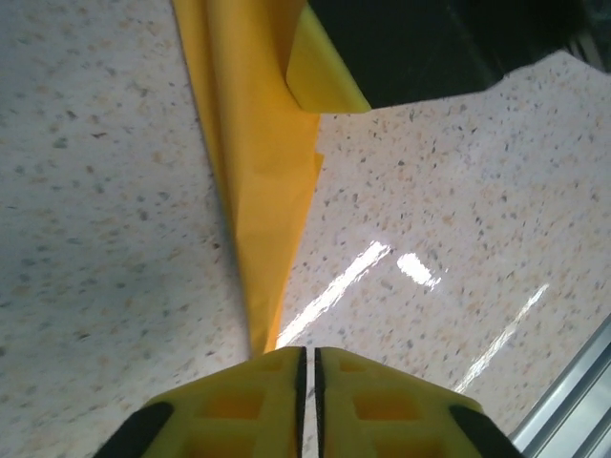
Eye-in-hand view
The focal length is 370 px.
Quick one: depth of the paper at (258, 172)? 13.8 centimeters
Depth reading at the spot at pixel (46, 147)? 12.1 centimeters
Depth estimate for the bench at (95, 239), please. 12.7 centimeters
